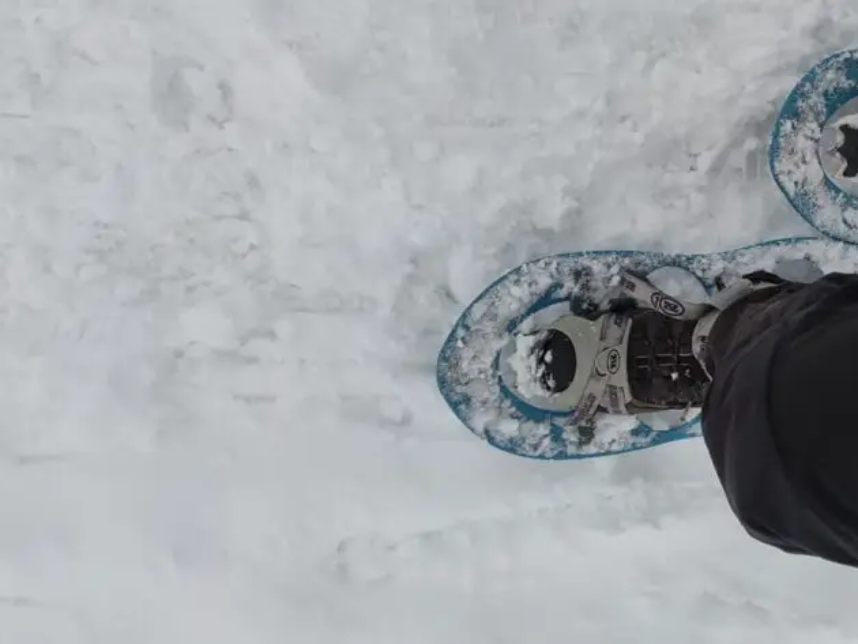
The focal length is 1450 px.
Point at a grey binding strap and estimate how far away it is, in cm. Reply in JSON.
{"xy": [614, 349], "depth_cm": 133.4}
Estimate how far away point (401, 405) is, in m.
1.361
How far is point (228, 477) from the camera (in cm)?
134.0
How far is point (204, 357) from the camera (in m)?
1.330
